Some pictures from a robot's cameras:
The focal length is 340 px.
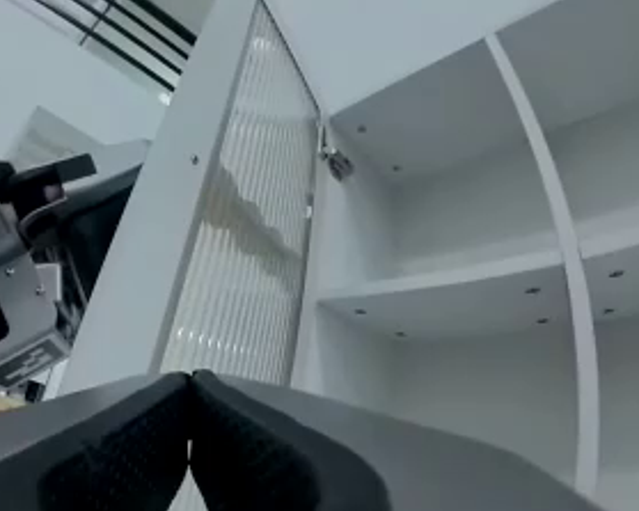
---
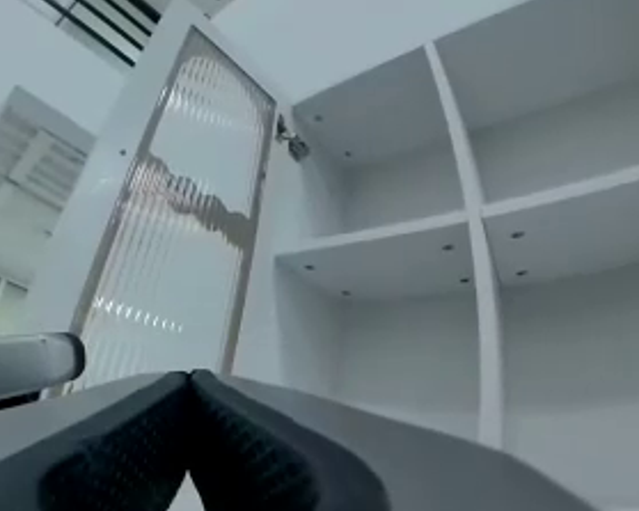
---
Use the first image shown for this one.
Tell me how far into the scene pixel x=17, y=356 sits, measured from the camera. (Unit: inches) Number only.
5.0
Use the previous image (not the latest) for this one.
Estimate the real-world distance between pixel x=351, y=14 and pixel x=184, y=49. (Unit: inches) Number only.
63.1
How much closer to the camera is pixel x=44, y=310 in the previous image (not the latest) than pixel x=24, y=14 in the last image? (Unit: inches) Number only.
34.3
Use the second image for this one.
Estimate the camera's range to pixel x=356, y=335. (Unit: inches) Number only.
26.4
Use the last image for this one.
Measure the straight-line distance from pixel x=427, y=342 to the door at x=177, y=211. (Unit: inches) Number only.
17.8
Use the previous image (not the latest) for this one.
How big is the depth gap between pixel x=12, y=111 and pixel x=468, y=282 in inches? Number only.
25.1
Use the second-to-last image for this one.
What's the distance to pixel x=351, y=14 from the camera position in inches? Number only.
47.0
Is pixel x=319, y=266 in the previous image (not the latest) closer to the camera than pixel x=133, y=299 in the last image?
No.
